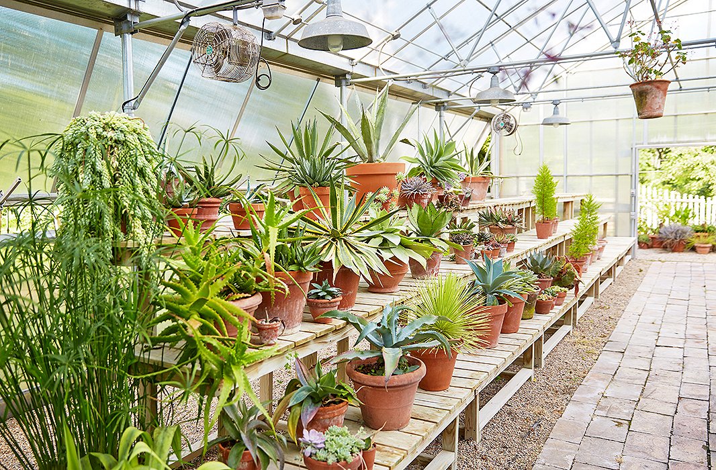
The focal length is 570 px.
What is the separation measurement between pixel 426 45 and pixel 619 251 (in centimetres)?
423

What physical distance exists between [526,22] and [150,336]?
838 centimetres

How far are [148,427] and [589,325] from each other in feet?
16.7

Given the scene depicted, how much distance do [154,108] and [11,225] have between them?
61.2 inches

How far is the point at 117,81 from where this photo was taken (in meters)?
4.66

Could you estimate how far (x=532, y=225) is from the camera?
6.75 meters

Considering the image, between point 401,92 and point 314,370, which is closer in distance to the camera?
point 314,370

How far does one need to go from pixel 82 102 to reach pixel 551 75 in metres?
9.20

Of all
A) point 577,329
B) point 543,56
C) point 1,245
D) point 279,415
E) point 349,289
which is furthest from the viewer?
point 543,56

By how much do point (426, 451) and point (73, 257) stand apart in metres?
2.28

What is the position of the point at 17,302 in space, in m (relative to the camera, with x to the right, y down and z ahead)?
(-0.79, 0.16, 1.32)

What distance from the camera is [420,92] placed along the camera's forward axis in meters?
8.43

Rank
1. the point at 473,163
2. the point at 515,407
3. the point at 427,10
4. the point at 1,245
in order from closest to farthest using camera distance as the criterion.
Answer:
the point at 1,245 < the point at 515,407 < the point at 473,163 < the point at 427,10

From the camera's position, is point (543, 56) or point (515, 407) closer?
point (515, 407)

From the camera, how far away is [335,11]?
120 inches

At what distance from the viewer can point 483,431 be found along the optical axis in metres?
3.44

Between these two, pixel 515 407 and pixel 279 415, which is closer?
pixel 279 415

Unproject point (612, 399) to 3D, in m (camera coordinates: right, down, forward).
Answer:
(1.74, 1.12, 3.88)

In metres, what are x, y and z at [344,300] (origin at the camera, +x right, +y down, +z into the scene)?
(-0.06, 0.29, 2.54)

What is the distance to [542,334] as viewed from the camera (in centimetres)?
434

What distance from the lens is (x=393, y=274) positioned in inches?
113

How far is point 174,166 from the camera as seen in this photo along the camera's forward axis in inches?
80.4

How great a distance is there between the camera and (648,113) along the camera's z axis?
494cm
